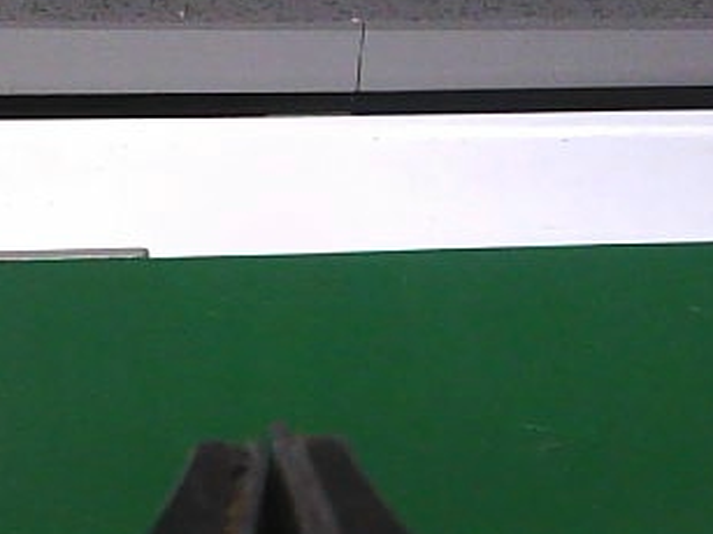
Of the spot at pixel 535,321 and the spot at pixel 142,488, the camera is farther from the spot at pixel 535,321.
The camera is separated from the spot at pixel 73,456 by 33.9 cm.
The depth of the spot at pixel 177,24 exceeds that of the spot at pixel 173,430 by 19.9 cm.
